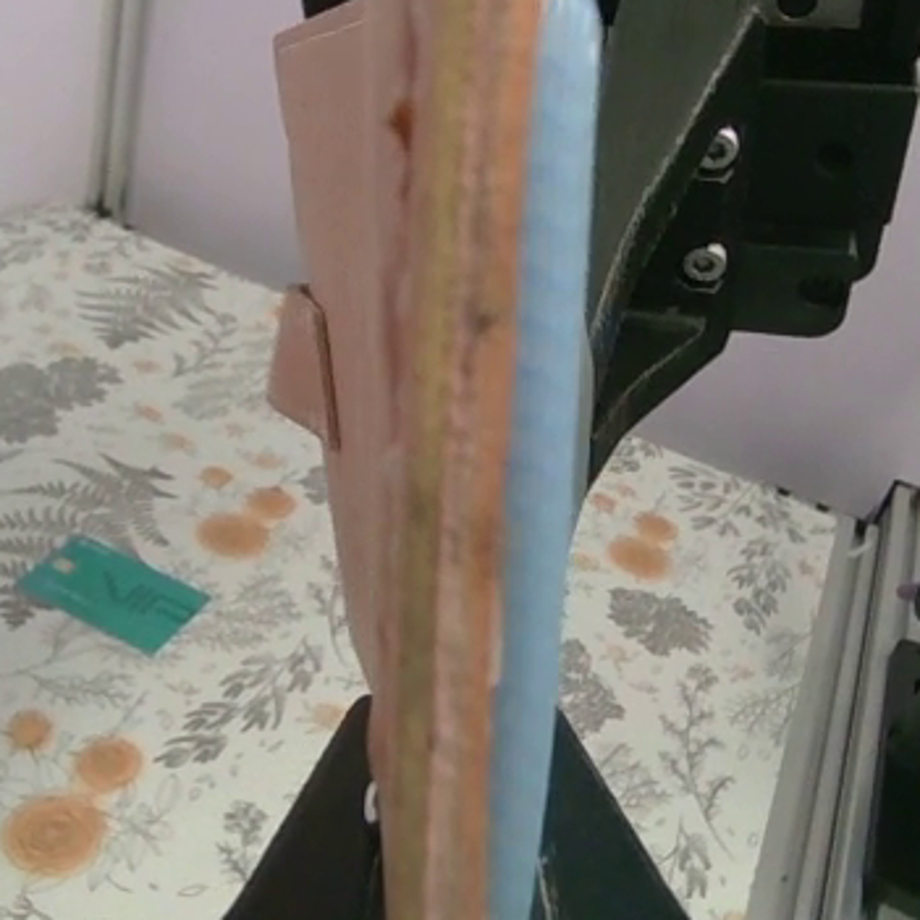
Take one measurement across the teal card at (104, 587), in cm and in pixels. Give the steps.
Physical size ≈ 8.4 cm
Edges: (43, 559), (184, 625)
Apparent size = √((184 - 43)² + (625 - 559)²) = 156 px
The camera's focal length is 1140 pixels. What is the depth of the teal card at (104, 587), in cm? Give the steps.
Depth = focal length · physical size / apparent size = 1140 · 8.4 / 156 = 61.4 cm
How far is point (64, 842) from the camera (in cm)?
45.0
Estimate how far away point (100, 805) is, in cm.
46.9
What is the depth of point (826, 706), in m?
0.62
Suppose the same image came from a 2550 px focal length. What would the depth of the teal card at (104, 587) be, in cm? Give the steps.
Depth = focal length · physical size / apparent size = 2550 · 8.4 / 156 = 137.3 cm
